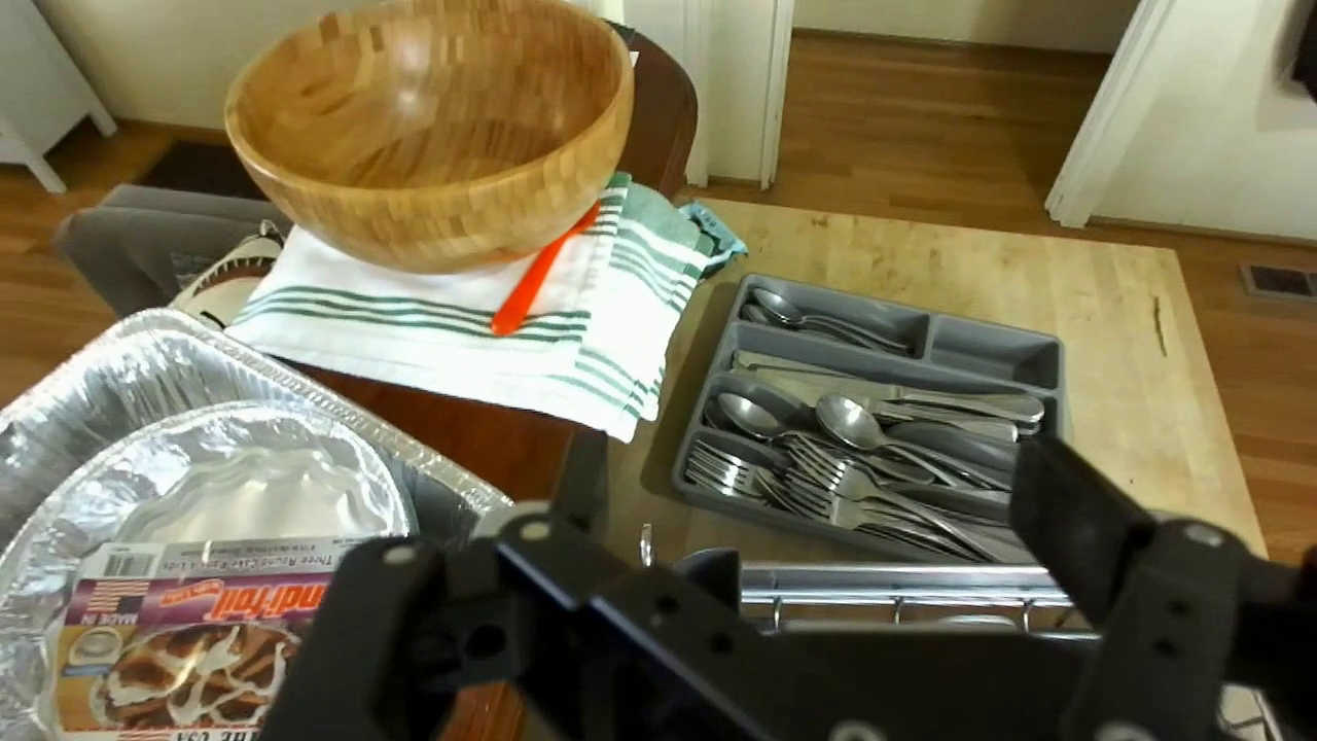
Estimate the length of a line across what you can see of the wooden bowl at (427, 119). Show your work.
Real size ≈ 25.4 cm
Opposite edges: (229, 136), (626, 136)
Apparent size = 626 - 229 = 397 px
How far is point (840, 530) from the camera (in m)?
0.590
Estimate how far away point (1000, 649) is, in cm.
9.2
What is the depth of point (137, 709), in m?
0.387
